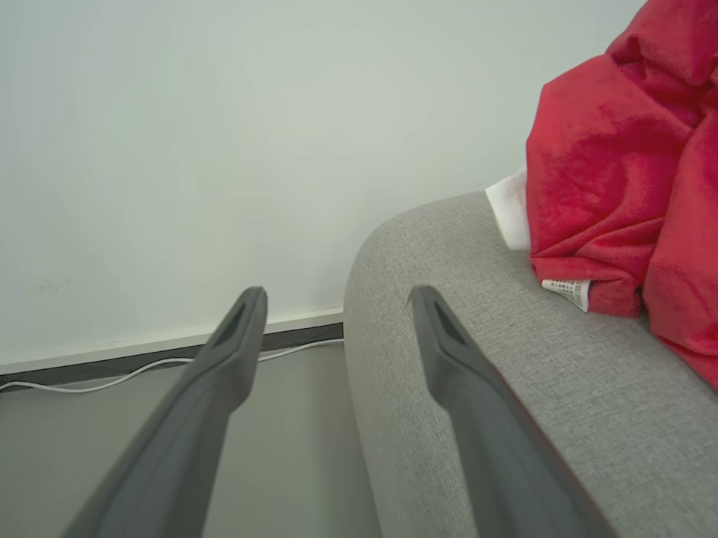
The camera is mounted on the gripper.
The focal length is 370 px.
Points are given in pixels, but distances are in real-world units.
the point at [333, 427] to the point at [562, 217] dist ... 39.4 centimeters
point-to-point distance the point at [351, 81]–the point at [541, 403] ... 36.4 centimeters
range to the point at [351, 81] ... 40.2 centimeters
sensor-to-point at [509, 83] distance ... 43.5 centimeters
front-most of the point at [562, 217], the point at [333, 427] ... the point at [562, 217]
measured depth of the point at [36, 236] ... 42.5 centimeters
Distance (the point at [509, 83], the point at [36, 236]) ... 60.5 centimeters
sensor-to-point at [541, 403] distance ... 16.6 centimeters
